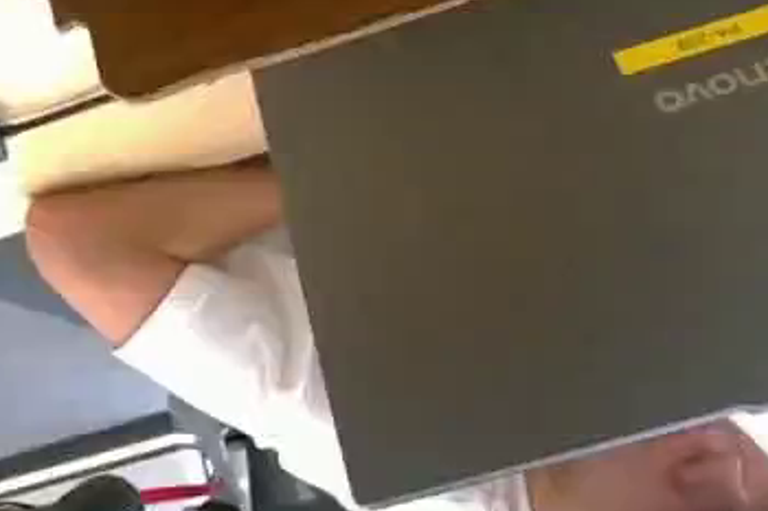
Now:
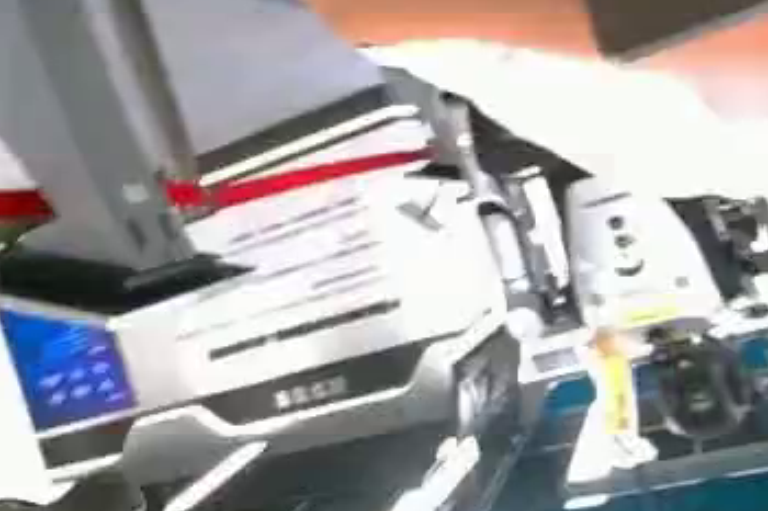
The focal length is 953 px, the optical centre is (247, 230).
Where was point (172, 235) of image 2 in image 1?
out of view
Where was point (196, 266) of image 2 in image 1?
out of view
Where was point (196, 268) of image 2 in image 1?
out of view
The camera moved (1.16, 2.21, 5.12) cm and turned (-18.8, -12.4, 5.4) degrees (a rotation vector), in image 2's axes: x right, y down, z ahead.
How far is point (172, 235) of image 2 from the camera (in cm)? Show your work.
Match in image 1: out of view, so can't triangulate
Depth by eye: about 198.7 cm
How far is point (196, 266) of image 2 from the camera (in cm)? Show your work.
Match in image 1: out of view, so can't triangulate
Depth by eye: about 201.1 cm
